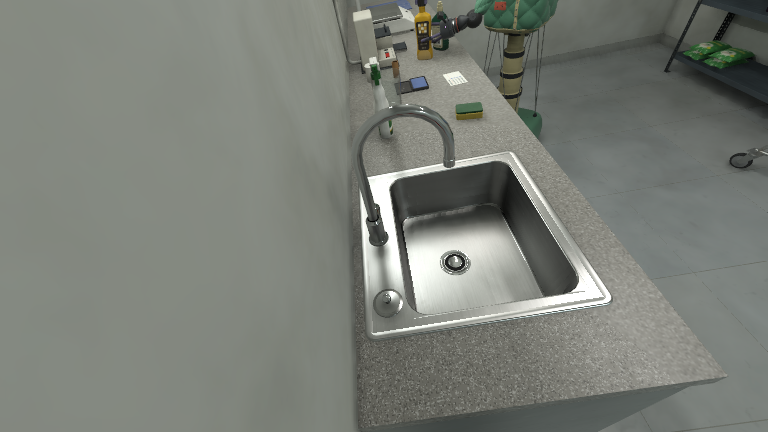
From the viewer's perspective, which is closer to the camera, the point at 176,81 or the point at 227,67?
the point at 176,81

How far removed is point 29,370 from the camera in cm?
10.9

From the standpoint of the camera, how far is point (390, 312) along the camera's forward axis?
2.168 feet

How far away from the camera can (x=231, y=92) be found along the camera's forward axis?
0.973 ft

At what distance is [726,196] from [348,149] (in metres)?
2.256

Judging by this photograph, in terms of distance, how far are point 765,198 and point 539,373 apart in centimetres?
227.7

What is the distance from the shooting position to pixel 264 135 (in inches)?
14.09

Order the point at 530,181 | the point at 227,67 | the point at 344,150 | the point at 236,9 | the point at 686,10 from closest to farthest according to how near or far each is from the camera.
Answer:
the point at 227,67 → the point at 236,9 → the point at 530,181 → the point at 344,150 → the point at 686,10

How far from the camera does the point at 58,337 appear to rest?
0.394ft

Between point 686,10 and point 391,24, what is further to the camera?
point 686,10

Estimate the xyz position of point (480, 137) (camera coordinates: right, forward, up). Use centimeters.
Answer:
(33.2, 105.2, 27.0)

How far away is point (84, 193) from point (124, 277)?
4.3 centimetres

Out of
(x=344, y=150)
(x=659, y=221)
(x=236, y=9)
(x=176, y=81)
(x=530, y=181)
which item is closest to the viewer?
(x=176, y=81)

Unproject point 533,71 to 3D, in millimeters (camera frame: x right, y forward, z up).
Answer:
(1569, 3212, 1516)

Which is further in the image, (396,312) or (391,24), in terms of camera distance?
(391,24)

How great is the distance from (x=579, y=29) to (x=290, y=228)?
384.5 centimetres

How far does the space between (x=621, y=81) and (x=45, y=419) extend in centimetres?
378.3

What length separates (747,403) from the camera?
3.810 ft

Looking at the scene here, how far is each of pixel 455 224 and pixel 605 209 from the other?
55.10 inches

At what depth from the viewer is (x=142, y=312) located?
6.24 inches

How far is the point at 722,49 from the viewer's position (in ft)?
8.173

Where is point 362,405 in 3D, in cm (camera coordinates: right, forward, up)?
(-3.9, 55.7, -34.5)

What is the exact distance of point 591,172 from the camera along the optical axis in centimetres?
210.0
